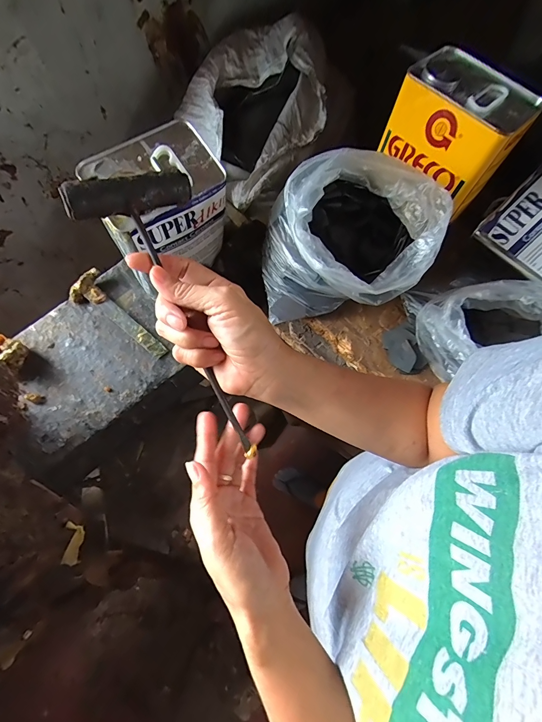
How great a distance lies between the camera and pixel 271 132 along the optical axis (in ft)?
2.562

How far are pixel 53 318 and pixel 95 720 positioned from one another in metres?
1.230

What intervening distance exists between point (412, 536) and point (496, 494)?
0.220 feet

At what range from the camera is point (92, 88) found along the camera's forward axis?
0.696 metres

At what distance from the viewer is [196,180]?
42.3 centimetres

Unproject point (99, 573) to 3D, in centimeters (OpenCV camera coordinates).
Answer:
(-32.3, 40.1, 62.5)

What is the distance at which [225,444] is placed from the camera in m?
0.301

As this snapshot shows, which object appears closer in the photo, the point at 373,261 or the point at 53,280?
the point at 373,261

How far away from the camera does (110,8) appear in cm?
64.0

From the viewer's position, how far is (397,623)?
0.229 meters

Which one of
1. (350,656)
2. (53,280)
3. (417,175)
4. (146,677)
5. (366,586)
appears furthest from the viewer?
(146,677)

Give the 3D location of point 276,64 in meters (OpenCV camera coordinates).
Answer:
(0.011, -0.664, 0.743)

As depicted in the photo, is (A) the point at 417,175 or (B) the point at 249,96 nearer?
(A) the point at 417,175

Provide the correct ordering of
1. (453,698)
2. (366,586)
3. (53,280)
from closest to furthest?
(453,698) < (366,586) < (53,280)

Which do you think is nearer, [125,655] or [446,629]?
[446,629]

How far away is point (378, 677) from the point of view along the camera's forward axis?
0.714 feet

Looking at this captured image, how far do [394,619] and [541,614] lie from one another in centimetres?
10.0

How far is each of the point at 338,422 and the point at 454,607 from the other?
14.2 cm

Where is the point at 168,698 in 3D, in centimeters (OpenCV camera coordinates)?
(-31.8, 104.7, 102.8)

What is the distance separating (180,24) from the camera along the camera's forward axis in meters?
0.751

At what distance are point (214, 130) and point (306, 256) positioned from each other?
1.634 feet

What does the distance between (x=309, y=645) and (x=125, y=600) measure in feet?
3.635

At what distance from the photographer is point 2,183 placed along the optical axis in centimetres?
68.8
